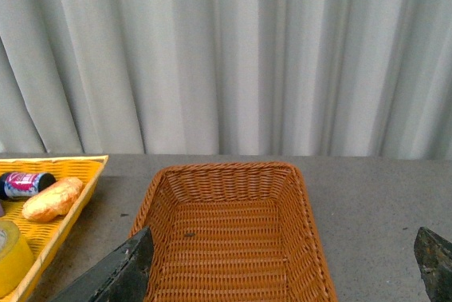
Q1. to point at the tape how must the gripper move in left right and up down
Tell me briefly.
A1. About 307 millimetres left and 229 millimetres down.

Q2. Given the gripper's current pointing direction, how far ahead of the fingertips is the tape? Answer in a sentence.
A2. I'd say 208 millimetres.

